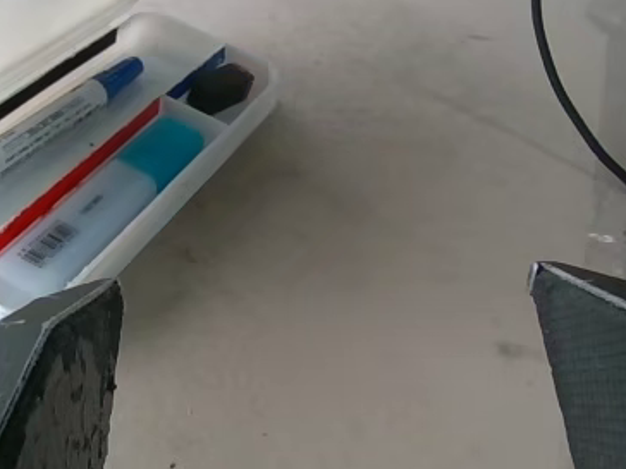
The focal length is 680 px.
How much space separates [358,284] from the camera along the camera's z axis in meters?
0.270

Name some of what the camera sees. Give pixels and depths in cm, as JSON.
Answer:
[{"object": "red marker", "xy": [57, 191], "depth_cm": 25.6}, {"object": "blue-capped marker", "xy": [31, 136], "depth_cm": 27.5}]

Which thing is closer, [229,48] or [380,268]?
[380,268]

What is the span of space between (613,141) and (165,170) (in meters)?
0.255

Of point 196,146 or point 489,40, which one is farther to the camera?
point 489,40

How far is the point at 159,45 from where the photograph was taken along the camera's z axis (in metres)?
0.349

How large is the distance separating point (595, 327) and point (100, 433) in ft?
0.215

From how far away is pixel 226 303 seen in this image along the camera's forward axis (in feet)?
0.815

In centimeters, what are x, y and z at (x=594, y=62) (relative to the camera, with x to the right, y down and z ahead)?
(18.2, -11.2, 45.6)

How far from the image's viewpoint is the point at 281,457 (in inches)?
8.25

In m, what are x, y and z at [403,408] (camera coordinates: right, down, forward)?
(0.031, 0.060, 0.234)

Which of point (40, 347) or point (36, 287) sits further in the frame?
point (36, 287)

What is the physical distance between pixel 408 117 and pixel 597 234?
0.360 feet

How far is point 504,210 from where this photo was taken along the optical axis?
32.6cm

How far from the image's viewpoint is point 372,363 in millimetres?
245

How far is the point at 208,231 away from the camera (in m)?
0.273

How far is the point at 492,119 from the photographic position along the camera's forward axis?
1.247 ft

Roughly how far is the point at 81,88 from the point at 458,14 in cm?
27.0
